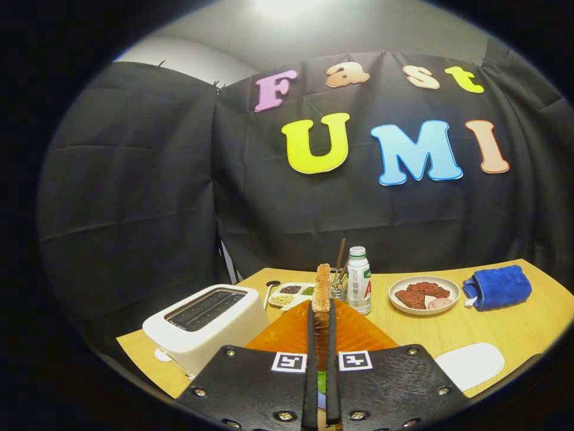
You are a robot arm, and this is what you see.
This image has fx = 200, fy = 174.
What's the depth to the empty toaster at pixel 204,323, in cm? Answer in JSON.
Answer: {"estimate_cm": 21.8}
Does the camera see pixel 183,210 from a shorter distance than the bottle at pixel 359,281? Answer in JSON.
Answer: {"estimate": false}
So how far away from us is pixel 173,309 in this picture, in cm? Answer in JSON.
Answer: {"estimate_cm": 24.8}
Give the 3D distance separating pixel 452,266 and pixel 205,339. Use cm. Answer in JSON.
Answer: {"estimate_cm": 87.4}
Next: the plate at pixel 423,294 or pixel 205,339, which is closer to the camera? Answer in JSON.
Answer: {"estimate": "pixel 205,339"}
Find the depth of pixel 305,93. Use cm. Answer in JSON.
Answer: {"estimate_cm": 84.6}
